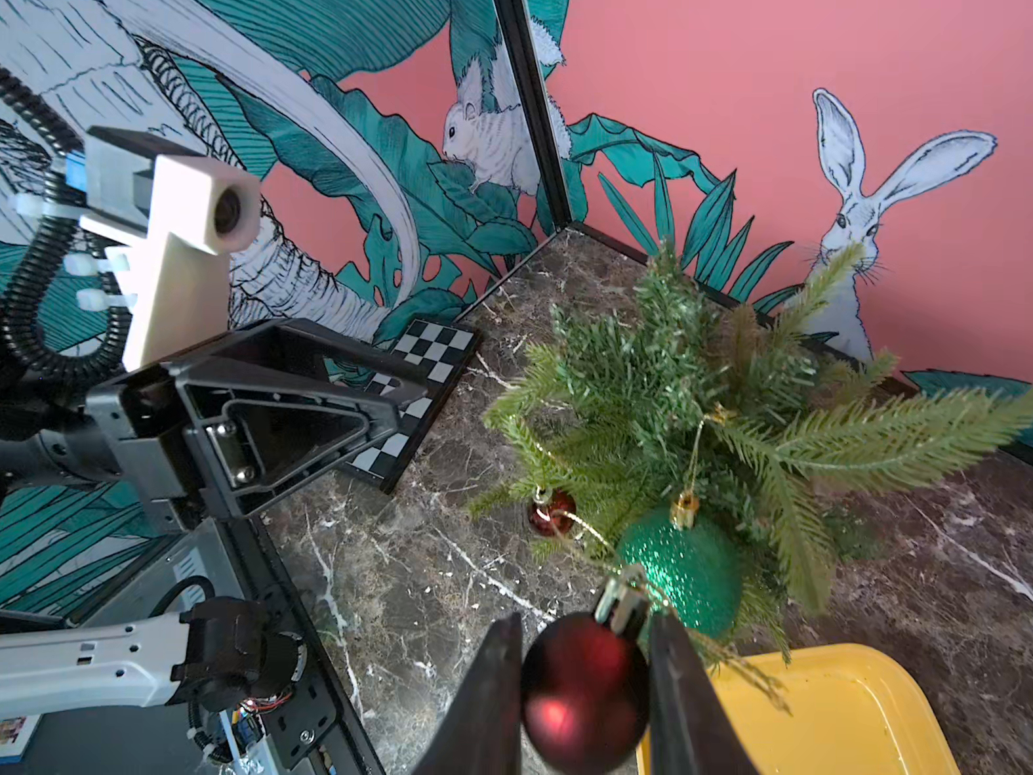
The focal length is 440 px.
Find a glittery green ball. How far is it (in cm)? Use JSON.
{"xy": [686, 580], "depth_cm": 17.8}
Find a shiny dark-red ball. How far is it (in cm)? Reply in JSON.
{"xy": [584, 693], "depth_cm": 8.1}
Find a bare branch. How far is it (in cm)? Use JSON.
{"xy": [909, 434], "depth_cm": 18.1}
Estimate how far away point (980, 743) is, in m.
0.390
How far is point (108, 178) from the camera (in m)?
0.165
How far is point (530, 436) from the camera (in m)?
0.200
